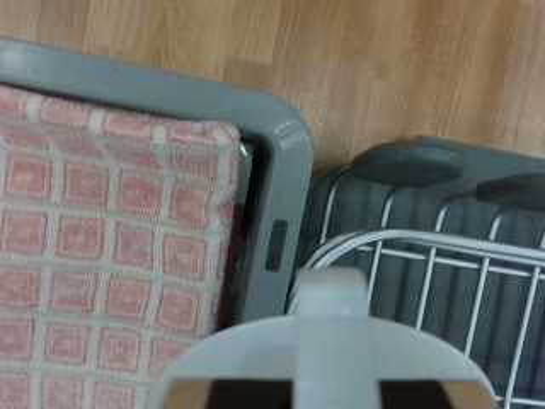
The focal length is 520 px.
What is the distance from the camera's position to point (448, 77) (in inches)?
12.85

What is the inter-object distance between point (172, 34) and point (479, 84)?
190mm

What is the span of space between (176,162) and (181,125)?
0.01 m

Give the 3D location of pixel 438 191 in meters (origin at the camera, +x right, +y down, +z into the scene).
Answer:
(0.093, -0.007, 0.309)

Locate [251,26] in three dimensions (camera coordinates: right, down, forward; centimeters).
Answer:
(-1.8, -10.5, 31.0)

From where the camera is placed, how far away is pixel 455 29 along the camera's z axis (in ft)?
1.06

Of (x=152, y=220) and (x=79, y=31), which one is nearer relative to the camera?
(x=152, y=220)

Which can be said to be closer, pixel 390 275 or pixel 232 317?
pixel 232 317

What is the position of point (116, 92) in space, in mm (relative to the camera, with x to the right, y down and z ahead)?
(-60, -40, 191)

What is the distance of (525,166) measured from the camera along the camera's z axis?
1.029 ft

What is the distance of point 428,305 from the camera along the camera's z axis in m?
0.31

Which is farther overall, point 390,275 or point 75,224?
point 390,275

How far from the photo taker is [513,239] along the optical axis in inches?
12.47

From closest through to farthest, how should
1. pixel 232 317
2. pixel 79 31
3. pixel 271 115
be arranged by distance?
1. pixel 271 115
2. pixel 232 317
3. pixel 79 31

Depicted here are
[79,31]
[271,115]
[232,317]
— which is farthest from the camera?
[79,31]

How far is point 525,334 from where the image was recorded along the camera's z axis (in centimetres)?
31.9

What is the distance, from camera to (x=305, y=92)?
317mm

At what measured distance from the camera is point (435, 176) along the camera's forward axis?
0.20 m

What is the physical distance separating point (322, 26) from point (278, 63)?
3.5 centimetres

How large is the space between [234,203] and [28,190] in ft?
0.27

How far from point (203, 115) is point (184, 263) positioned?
0.197 feet

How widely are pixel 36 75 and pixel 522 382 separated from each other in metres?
0.31

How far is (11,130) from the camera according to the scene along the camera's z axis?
0.20 metres
